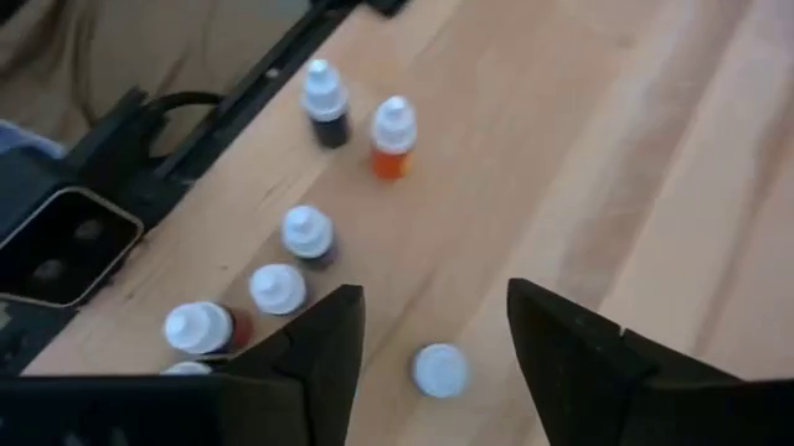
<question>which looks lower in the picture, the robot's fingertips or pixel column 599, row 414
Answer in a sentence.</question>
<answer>In the picture, pixel column 599, row 414 appears lower than the robot's fingertips.</answer>
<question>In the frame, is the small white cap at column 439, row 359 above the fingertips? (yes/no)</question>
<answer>No.</answer>
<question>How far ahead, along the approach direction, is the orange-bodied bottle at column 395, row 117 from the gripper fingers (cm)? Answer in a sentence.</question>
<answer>The fingertips would draw even with the orange-bodied bottle at column 395, row 117 after a forward move of 6.7 centimeters.</answer>
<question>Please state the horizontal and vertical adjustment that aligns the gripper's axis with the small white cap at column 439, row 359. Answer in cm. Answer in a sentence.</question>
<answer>The alignment correction needed for the small white cap at column 439, row 359 in the gripper's frame is 0.2 centimeters to the right and 3.0 centimeters down.</answer>
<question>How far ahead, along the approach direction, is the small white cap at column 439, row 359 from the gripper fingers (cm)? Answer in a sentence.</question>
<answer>The fingertips would draw even with the small white cap at column 439, row 359 after a forward move of 1.0 centimeters.</answer>
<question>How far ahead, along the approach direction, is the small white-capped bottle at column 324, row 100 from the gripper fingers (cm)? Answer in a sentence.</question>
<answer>The fingertips would draw even with the small white-capped bottle at column 324, row 100 after a forward move of 7.3 centimeters.</answer>
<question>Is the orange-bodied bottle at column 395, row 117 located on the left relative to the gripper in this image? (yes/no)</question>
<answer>Yes.</answer>
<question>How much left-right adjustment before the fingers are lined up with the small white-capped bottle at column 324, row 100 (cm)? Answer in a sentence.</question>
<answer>Taken left-right from the claw, the small white-capped bottle at column 324, row 100 is located 4.1 centimeters to the left.</answer>
